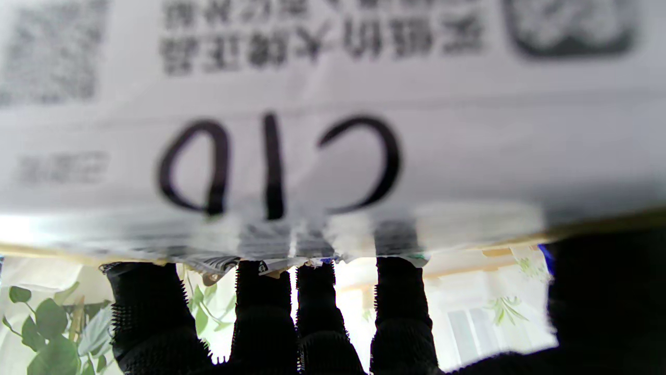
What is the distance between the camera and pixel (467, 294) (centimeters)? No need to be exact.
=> roughly 57 cm
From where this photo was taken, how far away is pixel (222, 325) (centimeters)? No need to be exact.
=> roughly 45 cm
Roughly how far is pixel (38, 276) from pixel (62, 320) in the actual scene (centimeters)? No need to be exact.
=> roughly 9 cm
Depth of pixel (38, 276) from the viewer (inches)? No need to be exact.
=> roughly 19 in
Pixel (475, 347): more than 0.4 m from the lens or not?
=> yes
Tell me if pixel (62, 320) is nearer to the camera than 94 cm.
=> yes
